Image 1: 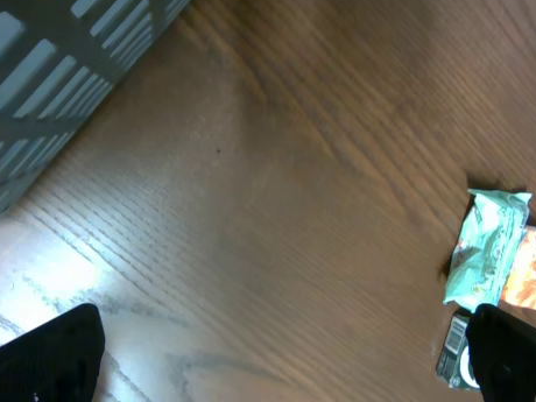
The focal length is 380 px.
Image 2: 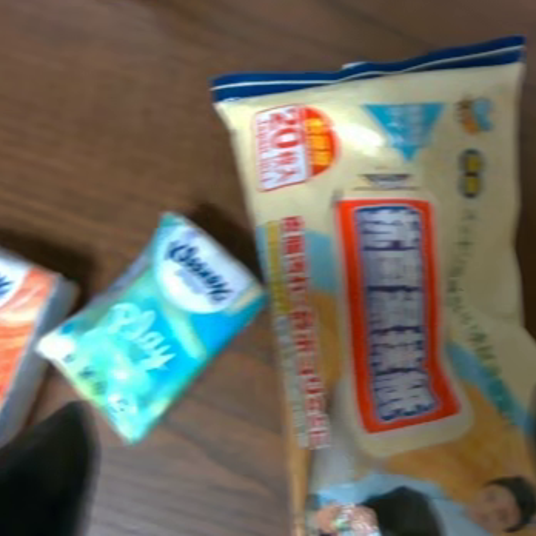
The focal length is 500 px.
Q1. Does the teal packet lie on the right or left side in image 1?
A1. right

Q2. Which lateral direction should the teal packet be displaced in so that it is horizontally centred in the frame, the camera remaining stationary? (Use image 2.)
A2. right

